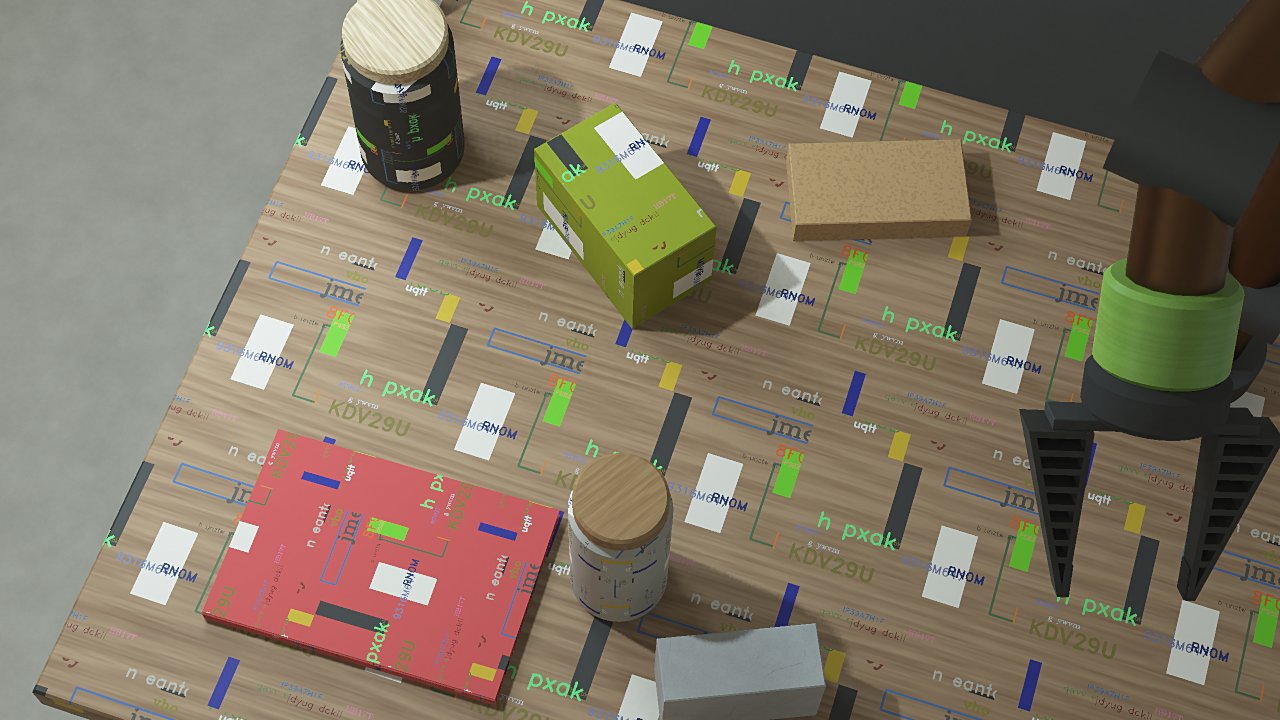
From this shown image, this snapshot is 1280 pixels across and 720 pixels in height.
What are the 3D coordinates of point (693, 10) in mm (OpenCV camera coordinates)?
(56, -364, 2103)

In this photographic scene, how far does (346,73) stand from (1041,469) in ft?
1.96

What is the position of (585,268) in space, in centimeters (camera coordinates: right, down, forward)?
(-3.9, -6.6, 144.7)

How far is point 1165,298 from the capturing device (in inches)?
37.26

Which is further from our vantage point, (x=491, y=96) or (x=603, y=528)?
(x=491, y=96)

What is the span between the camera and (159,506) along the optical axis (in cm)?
136.2

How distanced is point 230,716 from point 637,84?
554 millimetres

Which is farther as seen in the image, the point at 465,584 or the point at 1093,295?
the point at 1093,295

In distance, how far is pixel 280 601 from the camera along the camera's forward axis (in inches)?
52.09

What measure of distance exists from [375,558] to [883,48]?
94.6 centimetres

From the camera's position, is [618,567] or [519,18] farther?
[519,18]

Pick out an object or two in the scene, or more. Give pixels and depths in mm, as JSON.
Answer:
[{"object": "book", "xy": [383, 566], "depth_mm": 1335}, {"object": "block", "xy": [740, 674], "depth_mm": 1251}]

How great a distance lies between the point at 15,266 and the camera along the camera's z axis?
2232mm

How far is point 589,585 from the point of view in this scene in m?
1.28

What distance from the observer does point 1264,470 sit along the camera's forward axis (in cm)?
100.2

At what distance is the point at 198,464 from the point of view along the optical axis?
1.38 metres

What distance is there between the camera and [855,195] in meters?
1.45

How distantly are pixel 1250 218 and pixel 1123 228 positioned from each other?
216 millimetres
